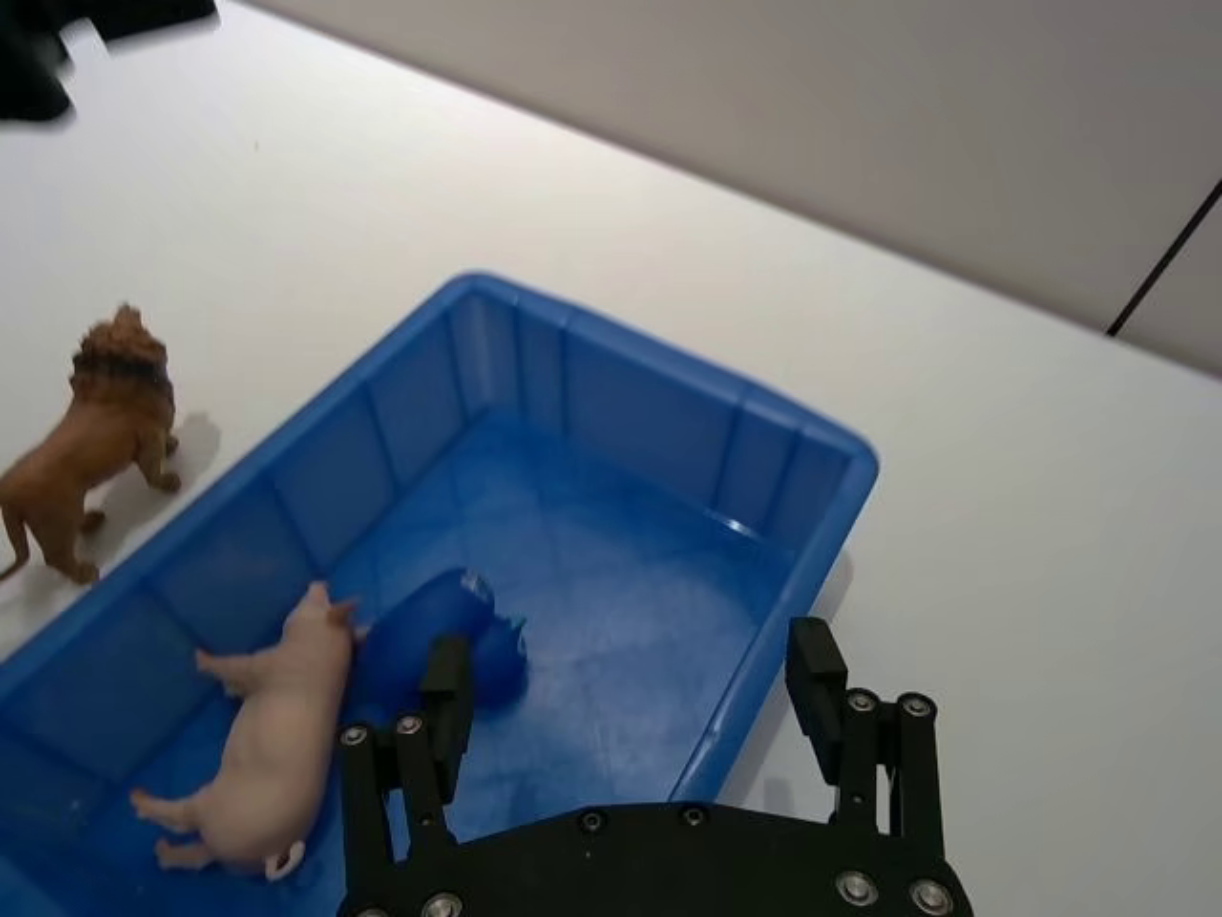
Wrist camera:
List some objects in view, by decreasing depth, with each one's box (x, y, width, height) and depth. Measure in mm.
blue plastic bin: [0, 275, 876, 642], 322 mm
brown lion figurine: [0, 304, 179, 281], 288 mm
blue toy figurine: [351, 569, 176, 153], 248 mm
pink pig figurine: [130, 583, 225, 298], 221 mm

